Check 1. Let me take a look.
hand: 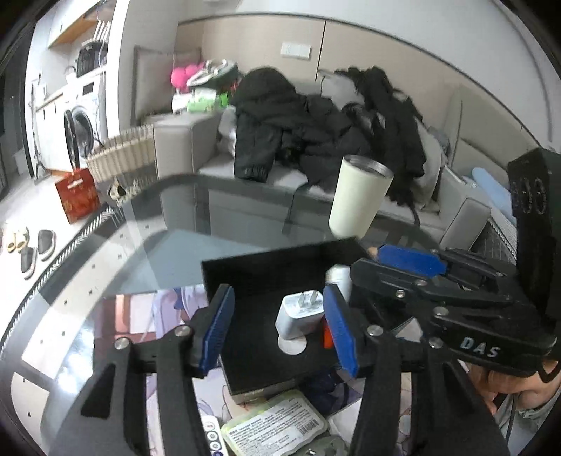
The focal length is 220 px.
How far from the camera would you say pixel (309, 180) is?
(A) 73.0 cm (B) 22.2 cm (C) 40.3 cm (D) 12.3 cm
A
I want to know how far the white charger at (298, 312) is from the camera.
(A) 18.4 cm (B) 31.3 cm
A
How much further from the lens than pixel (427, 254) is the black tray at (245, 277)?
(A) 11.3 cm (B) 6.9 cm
B
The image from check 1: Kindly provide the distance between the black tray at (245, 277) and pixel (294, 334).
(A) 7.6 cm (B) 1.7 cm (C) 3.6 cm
A
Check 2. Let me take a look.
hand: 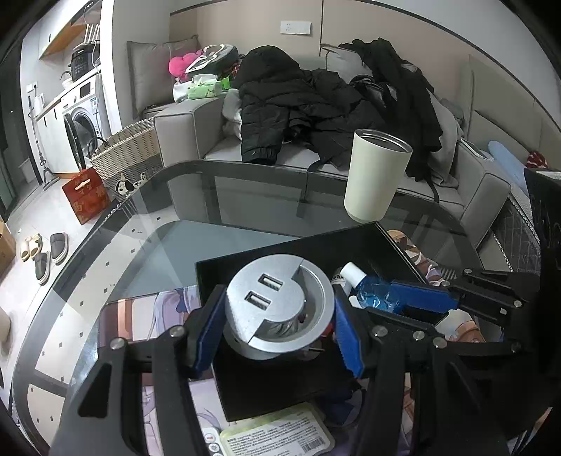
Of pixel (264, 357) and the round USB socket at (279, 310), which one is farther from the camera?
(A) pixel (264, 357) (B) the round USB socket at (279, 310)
A
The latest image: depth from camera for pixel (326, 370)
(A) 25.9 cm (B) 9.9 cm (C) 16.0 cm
C
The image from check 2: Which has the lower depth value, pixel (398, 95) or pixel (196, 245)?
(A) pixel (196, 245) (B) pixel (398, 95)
A
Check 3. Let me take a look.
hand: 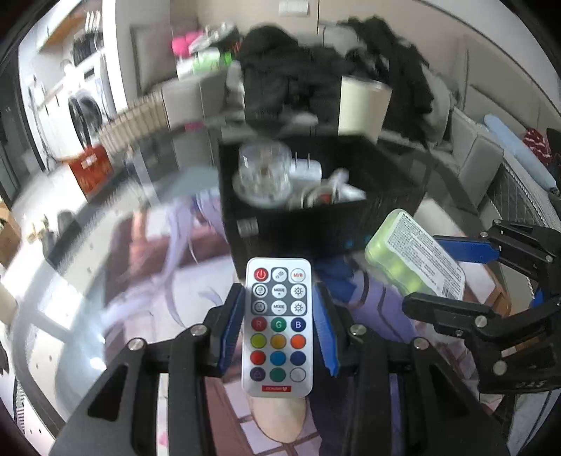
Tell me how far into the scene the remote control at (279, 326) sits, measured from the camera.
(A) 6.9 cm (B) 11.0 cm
B
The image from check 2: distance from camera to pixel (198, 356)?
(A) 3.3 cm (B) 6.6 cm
B
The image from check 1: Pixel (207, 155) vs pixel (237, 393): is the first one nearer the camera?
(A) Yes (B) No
B
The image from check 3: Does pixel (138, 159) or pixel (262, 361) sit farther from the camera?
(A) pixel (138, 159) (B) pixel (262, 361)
A
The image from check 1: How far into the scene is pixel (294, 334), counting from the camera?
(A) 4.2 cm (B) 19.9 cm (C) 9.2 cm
B
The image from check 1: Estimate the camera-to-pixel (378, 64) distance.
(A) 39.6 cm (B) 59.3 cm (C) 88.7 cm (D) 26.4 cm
C
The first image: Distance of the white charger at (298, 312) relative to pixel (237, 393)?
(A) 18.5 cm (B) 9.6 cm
B
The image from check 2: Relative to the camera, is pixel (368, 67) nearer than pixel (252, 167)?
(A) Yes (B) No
B
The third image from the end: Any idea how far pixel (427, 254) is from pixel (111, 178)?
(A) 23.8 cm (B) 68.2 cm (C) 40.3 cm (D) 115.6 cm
D
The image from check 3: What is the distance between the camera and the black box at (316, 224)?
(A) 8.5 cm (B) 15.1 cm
B
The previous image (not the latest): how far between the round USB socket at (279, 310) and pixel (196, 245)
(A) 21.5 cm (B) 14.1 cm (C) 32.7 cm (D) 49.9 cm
A
